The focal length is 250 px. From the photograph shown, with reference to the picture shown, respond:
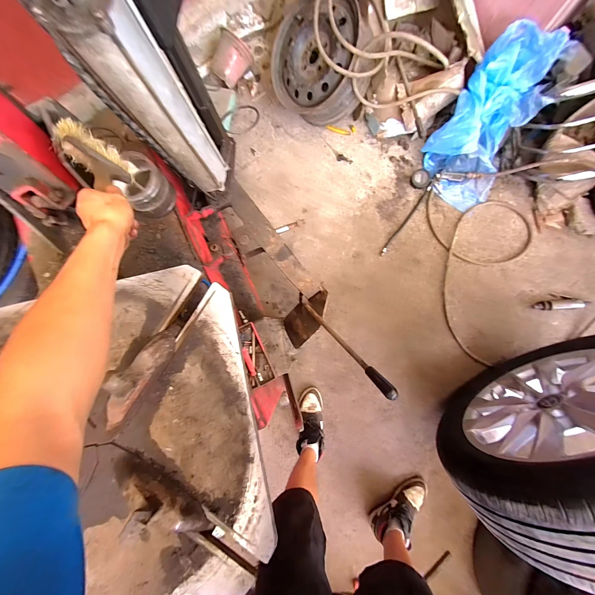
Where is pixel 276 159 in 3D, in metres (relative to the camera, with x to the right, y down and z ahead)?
(-0.103, -0.662, 1.194)

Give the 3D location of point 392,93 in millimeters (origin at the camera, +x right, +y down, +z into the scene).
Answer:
(368, -789, 966)

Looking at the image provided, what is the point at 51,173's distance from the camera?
50.9cm

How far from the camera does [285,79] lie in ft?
3.416

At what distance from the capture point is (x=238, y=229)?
0.810 metres

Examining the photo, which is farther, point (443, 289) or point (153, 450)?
point (443, 289)

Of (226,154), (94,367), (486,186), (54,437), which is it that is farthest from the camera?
(486,186)

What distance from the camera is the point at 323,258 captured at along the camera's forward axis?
1119mm

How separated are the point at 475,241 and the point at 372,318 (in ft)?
1.804

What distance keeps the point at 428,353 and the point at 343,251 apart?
573mm

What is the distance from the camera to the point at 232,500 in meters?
0.382

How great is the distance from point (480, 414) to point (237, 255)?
0.975 m

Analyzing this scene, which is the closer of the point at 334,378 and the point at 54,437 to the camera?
the point at 54,437

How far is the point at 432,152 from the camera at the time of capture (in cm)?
103.2

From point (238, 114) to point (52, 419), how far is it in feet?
4.625

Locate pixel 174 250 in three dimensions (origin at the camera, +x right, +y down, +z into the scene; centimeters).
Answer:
(-29.8, -11.3, 60.6)

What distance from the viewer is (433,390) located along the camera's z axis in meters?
1.036

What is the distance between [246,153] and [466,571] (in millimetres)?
1925

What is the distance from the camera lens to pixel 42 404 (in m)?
0.180

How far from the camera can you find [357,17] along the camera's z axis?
813 millimetres

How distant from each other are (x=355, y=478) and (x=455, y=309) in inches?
31.62

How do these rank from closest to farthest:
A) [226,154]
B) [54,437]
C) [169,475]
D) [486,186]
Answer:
[54,437] < [169,475] < [226,154] < [486,186]

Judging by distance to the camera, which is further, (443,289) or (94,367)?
(443,289)
